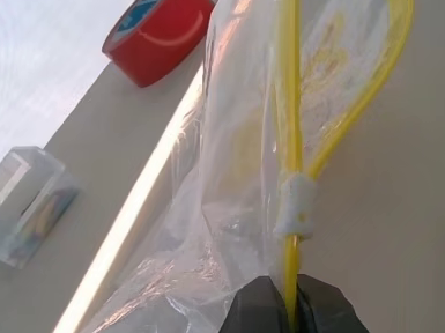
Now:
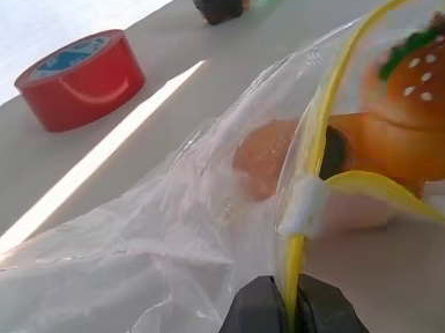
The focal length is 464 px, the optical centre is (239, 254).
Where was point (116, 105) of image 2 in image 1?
[197, 40]
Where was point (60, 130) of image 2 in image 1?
[150, 82]
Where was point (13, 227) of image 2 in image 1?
[140, 175]
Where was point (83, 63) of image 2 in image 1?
[154, 10]
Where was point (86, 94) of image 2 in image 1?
[165, 38]
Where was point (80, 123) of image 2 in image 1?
[168, 69]
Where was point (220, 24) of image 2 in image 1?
out of view
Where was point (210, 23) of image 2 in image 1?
out of view
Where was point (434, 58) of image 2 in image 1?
out of view
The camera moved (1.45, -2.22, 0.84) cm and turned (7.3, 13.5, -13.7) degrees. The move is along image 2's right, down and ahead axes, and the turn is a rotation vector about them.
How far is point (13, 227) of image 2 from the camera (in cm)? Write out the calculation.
Match in image 1: (140, 175)
Lens distortion: small
Without the rotation = (140, 175) rotated by (-7.3, -13.5, 13.7) degrees = (38, 195)
Shift in y = 195 - 227 = -32 px
Pixels from centre = 195 - 254 = -59 px
Depth = (focal length * move down - pixels from centre * move ahead) / shift = (464 * (-2.22) - (-59) * 0.84) / (-32) = (-1030.08 - (-49.56)) / (-32) = -980.52 / (-32) = 30.6 cm
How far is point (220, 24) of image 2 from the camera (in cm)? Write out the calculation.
Match in image 1: out of view, so can't triangulate
Estimated depth: about 50.7 cm
